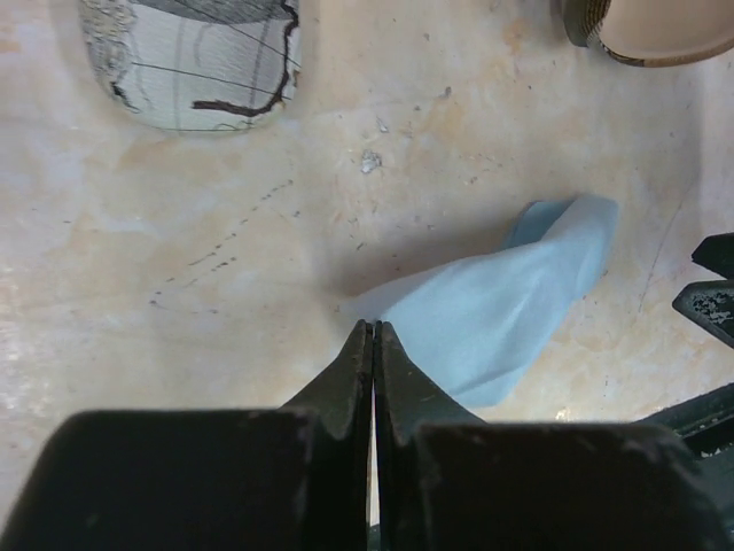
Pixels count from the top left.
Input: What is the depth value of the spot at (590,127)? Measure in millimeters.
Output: 210
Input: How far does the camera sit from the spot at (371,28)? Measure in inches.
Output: 6.7
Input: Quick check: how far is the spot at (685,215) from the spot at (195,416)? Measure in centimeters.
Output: 27.9
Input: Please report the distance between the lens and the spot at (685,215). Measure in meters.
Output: 0.240
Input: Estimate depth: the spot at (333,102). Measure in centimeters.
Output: 17.0
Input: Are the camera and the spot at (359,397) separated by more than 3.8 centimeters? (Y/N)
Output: Y
